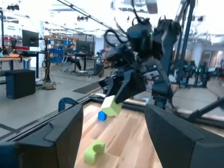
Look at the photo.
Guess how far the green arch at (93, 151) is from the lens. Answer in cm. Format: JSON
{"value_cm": 37.8}
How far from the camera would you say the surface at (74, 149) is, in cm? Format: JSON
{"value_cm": 8.2}
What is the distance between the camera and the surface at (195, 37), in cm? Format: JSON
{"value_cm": 461.2}
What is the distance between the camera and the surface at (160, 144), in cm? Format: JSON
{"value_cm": 8.7}
